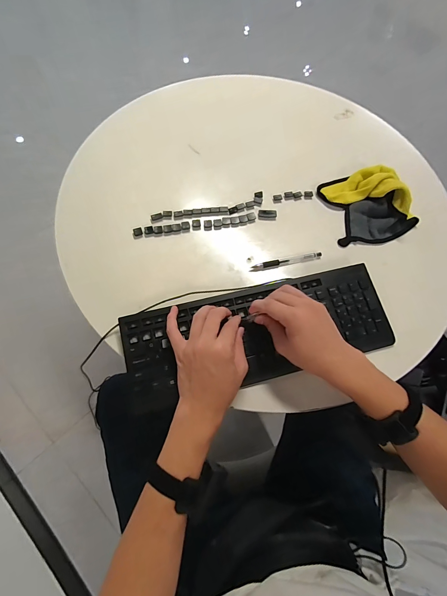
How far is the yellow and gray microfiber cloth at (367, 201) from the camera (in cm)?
55.9
